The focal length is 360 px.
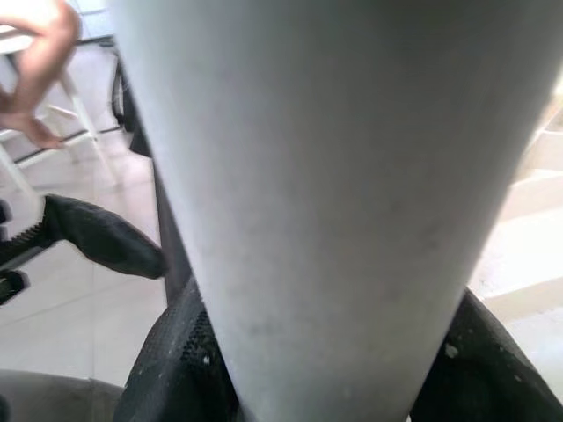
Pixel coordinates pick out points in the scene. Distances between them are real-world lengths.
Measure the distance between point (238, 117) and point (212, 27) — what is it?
0.010 m

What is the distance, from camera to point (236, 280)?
0.184ft

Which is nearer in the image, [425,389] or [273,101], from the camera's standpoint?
[273,101]

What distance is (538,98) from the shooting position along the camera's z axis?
4.3cm

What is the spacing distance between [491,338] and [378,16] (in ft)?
0.185

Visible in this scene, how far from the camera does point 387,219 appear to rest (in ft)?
0.157

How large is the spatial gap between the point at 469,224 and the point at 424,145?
0.052 feet

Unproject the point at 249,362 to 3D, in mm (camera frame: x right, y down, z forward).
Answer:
(-5, 25, 57)

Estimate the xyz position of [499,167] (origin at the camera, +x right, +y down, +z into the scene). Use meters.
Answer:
(0.029, -0.005, 0.047)

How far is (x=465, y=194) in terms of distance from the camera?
0.156 ft

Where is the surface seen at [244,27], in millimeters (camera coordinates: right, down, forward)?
(-4, -19, 38)

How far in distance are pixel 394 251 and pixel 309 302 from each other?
1.5cm

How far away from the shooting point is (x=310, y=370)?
0.183ft

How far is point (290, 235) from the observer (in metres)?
0.050

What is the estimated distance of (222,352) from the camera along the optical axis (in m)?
0.061

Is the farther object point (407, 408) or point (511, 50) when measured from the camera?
point (407, 408)

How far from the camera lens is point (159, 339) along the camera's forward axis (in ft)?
0.205

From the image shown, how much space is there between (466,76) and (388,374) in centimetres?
4.5

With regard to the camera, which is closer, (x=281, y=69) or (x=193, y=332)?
(x=281, y=69)

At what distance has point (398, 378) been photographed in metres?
0.057
